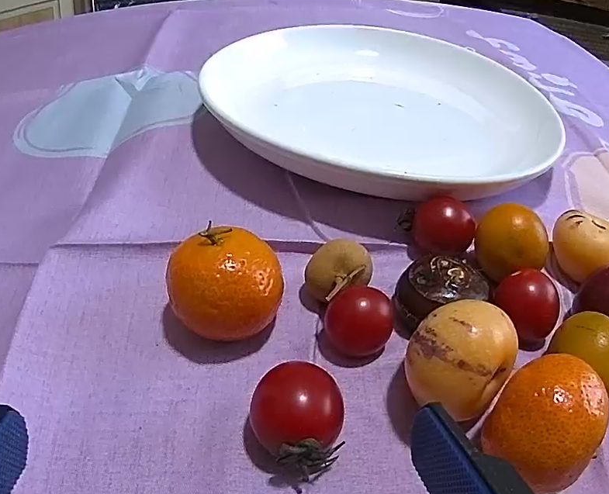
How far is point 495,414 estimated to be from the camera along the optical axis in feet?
0.459

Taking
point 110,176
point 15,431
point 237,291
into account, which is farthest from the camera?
point 110,176

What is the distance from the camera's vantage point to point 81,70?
0.427 meters

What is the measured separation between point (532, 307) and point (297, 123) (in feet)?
0.652

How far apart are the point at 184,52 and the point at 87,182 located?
24.0 cm

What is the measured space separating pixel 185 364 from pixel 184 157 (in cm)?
15.6

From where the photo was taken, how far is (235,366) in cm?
18.3

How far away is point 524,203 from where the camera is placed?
0.907ft

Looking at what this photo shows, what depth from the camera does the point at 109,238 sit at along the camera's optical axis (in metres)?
0.235

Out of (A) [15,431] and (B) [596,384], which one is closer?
(A) [15,431]

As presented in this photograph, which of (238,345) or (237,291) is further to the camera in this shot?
(238,345)

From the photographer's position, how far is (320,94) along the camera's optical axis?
356 millimetres

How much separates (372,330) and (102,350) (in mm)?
110

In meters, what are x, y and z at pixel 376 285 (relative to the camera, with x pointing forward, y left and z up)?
(0.218, -0.033, -0.017)

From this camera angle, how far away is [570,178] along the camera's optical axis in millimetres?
298

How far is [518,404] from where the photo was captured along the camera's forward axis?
0.438ft

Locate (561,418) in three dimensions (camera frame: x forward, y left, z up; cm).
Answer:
(12.4, -8.0, -4.9)

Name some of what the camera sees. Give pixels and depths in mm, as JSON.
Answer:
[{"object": "red tomato", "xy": [295, 407], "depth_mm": 142}, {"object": "mandarin", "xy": [224, 283], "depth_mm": 171}, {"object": "white oval plate", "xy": [382, 108], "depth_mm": 343}]
